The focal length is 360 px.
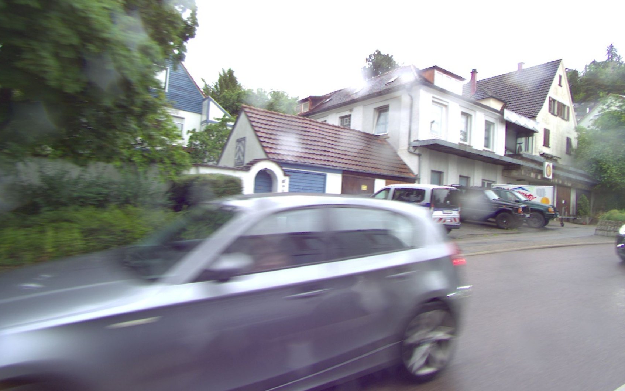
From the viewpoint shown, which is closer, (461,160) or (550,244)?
(550,244)

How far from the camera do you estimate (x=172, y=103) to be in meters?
23.4

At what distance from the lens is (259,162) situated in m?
13.5

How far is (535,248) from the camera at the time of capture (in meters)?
9.29

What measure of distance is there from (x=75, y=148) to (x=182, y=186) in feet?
6.91

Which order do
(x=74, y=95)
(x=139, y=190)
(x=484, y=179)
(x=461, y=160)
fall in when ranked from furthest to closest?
(x=484, y=179)
(x=461, y=160)
(x=139, y=190)
(x=74, y=95)

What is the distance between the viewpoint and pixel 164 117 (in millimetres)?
23292

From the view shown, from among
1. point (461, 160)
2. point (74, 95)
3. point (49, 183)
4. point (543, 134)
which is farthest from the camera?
point (543, 134)

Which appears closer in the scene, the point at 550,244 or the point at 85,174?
the point at 85,174

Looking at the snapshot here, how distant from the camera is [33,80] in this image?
4702 mm

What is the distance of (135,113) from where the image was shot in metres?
9.65

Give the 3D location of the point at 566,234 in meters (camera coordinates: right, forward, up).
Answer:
(8.56, 12.56, -1.26)

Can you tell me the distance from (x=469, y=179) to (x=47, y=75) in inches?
864

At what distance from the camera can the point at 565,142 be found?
114 feet

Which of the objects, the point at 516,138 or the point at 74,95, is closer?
the point at 74,95

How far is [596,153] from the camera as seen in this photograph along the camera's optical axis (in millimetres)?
28699

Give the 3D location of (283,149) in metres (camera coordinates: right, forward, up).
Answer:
(-1.19, 14.70, 1.82)

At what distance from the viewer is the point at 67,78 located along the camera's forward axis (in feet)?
16.1

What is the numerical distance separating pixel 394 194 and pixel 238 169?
212 inches

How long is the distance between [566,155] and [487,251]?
29151 mm

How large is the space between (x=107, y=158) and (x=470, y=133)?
2015cm

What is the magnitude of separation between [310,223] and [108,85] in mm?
5740

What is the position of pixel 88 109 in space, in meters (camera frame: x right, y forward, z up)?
(-3.93, 6.22, 1.45)
